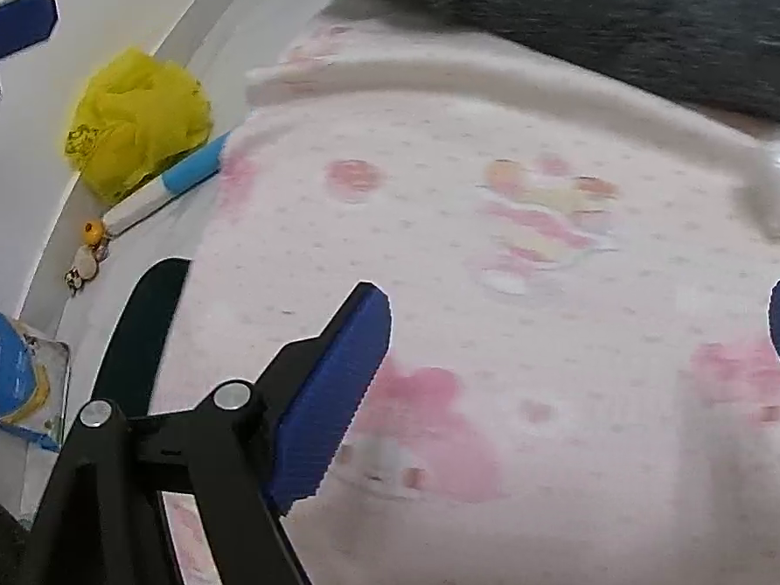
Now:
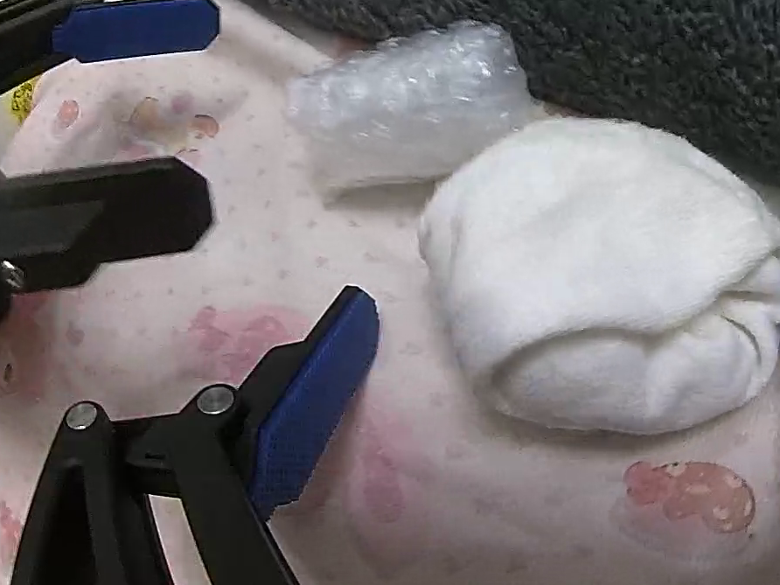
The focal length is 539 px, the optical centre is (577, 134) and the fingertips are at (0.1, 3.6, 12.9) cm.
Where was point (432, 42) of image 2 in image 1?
out of view
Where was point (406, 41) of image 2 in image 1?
out of view
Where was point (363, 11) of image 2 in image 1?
[771, 91]
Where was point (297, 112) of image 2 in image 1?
[771, 175]
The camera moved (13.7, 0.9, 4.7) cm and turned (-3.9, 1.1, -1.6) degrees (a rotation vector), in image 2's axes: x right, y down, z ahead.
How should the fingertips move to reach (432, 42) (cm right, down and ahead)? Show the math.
Same point in image 1: out of view, so can't triangulate
Depth by eye ≈ 12.5 cm
Right of the camera ≈ -3.5 cm
Down from the camera ≈ -2.2 cm
Offset = (right, down, depth) - fingertips = (-3.5, -2.2, 12.5) - (0.1, 3.6, 12.9) = (-3.6, -5.8, -0.4) cm
Is that point where the fingertips would close? no
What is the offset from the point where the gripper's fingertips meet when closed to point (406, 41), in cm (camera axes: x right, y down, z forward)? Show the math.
Same point in image 1: out of view, so can't triangulate
Depth by eye ≈ 12.9 cm
Right of the camera ≈ -4.3 cm
Down from the camera ≈ -2.3 cm
Offset = (right, down, depth) - fingertips = (-4.3, -2.3, 12.9) - (0.1, 3.6, 12.9) = (-4.4, -5.9, 0.0) cm
Is that point where the fingertips would close? no
